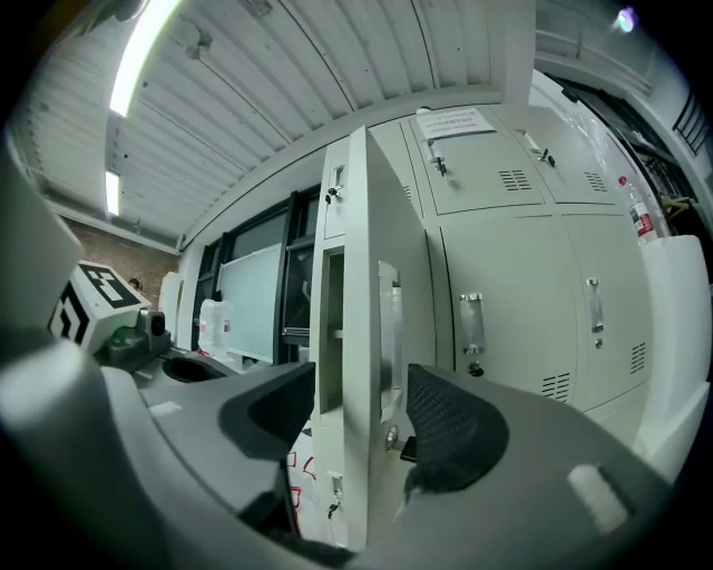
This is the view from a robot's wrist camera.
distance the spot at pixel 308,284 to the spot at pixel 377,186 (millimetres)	1525
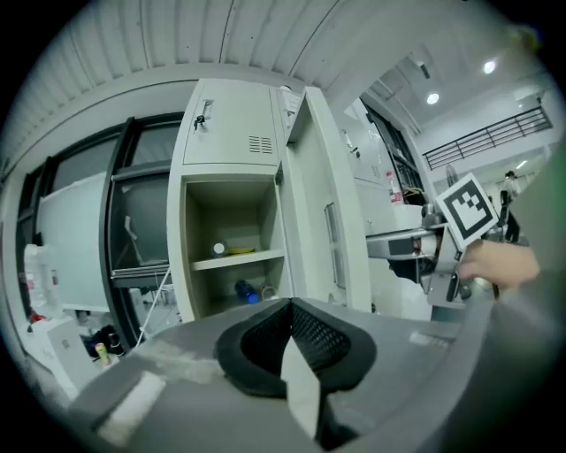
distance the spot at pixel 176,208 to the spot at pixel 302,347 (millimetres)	335
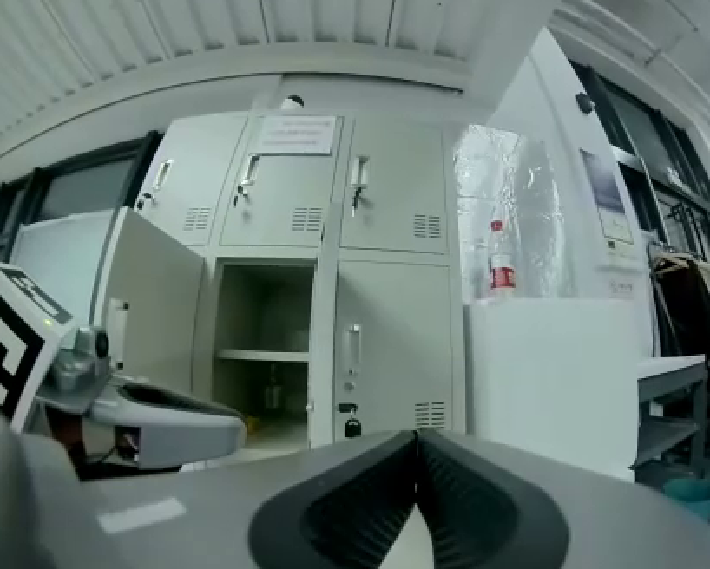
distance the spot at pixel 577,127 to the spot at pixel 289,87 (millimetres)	1922
